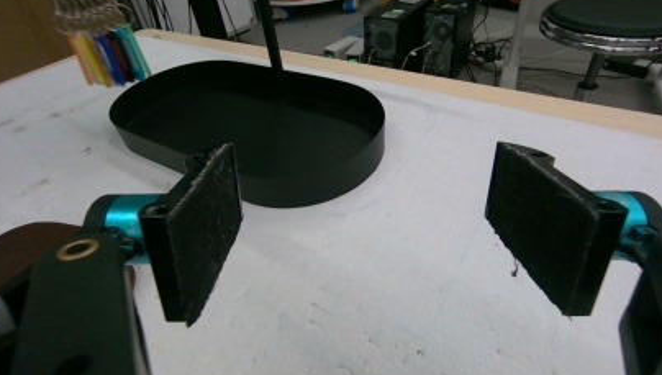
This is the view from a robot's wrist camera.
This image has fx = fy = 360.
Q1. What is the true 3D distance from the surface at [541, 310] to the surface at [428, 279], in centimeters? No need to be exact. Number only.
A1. 6

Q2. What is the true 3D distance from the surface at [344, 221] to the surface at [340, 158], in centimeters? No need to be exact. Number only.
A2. 7

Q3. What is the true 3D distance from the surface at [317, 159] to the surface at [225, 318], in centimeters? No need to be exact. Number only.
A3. 15

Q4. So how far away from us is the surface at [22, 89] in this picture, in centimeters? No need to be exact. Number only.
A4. 51

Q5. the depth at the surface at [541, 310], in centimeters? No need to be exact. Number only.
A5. 19

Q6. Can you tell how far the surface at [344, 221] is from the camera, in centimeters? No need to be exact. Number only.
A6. 25

